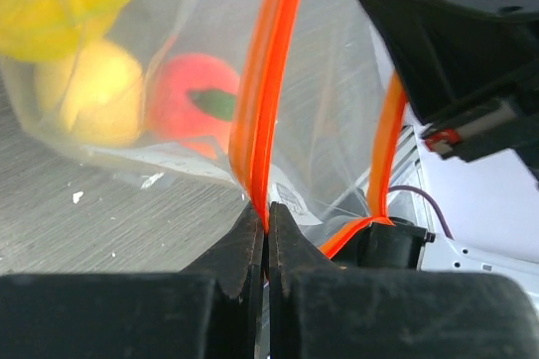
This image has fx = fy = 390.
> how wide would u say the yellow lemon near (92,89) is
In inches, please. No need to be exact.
roughly 3 inches
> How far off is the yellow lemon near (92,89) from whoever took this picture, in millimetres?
roughly 310 millimetres
